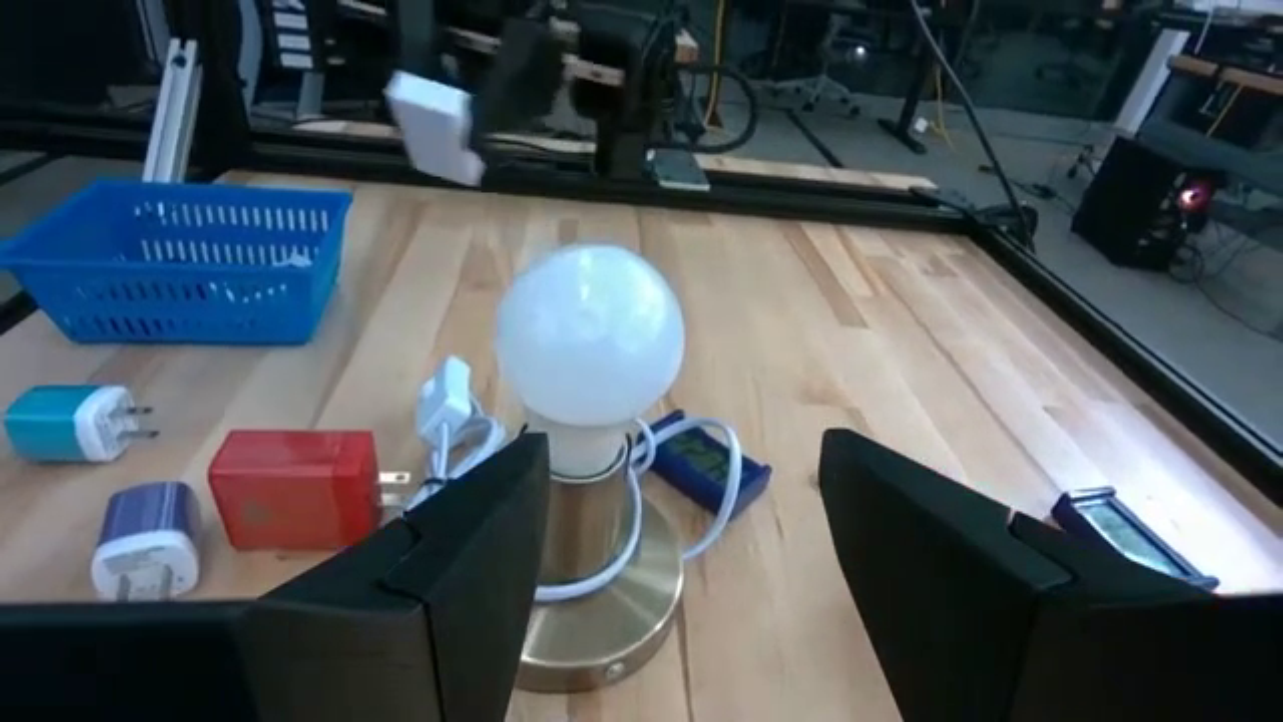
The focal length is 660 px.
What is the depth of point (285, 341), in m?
0.385
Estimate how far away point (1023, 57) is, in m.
3.922
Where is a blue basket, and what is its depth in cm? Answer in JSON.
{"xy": [171, 267], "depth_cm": 34.2}
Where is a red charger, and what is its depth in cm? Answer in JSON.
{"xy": [291, 478], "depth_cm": 25.0}
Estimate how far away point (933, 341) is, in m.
0.488
